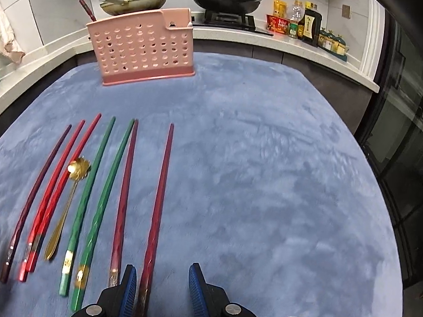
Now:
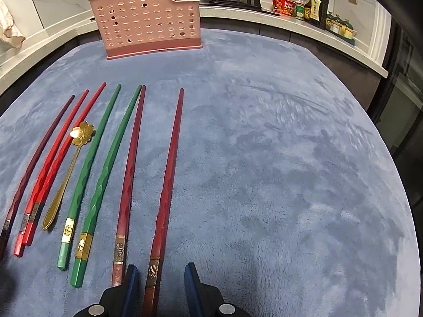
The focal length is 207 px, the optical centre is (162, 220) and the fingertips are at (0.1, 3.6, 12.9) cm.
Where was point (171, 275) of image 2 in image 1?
[156, 305]
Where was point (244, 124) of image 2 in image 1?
[228, 161]
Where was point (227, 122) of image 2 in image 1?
[212, 159]
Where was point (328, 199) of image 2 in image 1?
[304, 233]
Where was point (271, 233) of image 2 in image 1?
[246, 267]
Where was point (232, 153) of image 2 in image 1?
[215, 192]
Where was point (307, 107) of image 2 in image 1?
[291, 139]
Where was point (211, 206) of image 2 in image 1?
[192, 244]
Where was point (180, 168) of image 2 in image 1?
[166, 207]
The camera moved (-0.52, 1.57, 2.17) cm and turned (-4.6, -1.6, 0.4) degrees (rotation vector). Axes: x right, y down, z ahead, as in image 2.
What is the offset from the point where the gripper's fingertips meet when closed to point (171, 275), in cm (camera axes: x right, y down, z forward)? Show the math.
In image 1: (156, 305)
Lens distortion: too large to triangulate
Depth by eye ≈ 12.8 cm
Right of the camera = (x - centre x) · depth / focal length = (171 - 162) · 12.8 / 207 = 0.6 cm
Down from the camera = (y - centre y) · depth / focal length = (275 - 220) · 12.8 / 207 = 3.4 cm
Offset = (right, down, depth) - fingertips = (0.6, 3.4, 12.8) - (0.1, 3.6, 12.9) = (0.5, -0.2, -0.1) cm
Between the fingers? yes
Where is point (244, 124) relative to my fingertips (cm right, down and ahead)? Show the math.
In image 1: (228, 161)
Lens distortion: too large to triangulate
Depth by eye ≈ 17.6 cm
Right of the camera ≈ 8.1 cm
Down from the camera ≈ -9.5 cm
Offset = (right, down, depth) - fingertips = (8.1, -9.5, 17.6) - (0.1, 3.6, 12.9) = (8.0, -13.1, 4.7) cm
Between the fingers? no
